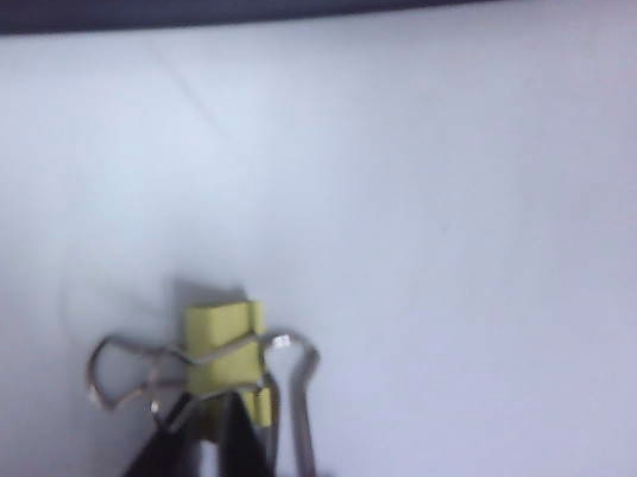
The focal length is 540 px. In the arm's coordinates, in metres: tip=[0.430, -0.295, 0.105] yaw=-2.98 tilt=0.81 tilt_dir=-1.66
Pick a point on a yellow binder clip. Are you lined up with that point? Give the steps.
Yellow binder clip: at (225, 338)
Where the gripper would land if lowered straight down: (206, 404)
Offset right in the picture ~ 0.003 m
Offset up in the picture ~ 0.013 m
Picture right, in the arm's axes = (cos(yaw), sin(yaw)) = (cos(-2.98), sin(-2.98)) = (-0.987, -0.161)
Picture up, in the arm's axes = (-sin(yaw), cos(yaw)) = (0.161, -0.987)
Move = offset right * picture right + offset up * picture up = 0.003 * (-0.987, -0.161) + 0.013 * (0.161, -0.987) = (-0.001, -0.013) m
Target = tip + move = (0.430, -0.295) + (-0.001, -0.013) = (0.429, -0.308) m
Length of the move = sqrt((-0.001)**2 + (-0.013)**2) = 0.013 m
Lined up (within 0.02 m)? 0.013 < 0.02, so yes
